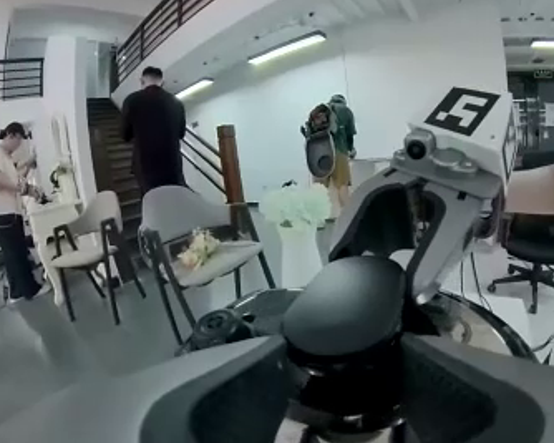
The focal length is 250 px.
what is distance of the knob @ column 345, row 301 to the camera
Measure in centimetres. Roughly is fine. Return JSON. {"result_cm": 12}
For this image, determine the depth of point column 110, row 296. Measure in centimetres. Roughly is fine. Return JSON. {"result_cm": 146}
camera to point column 179, row 239 distance pls
Measure in centimetres. Roughly is fine. Return JSON. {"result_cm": 120}
What depth does the camera see point column 219, row 5 at? Measure in centimetres. Roughly is fine. Return JSON. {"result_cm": 239}
Looking at this photo, what's the depth of point column 120, row 337? Measure in centimetres. Roughly is fine. Return JSON. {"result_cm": 135}
Order point column 432, row 274 and point column 488, row 286 by distance to the camera: which is closest? Return JSON. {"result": "point column 432, row 274"}
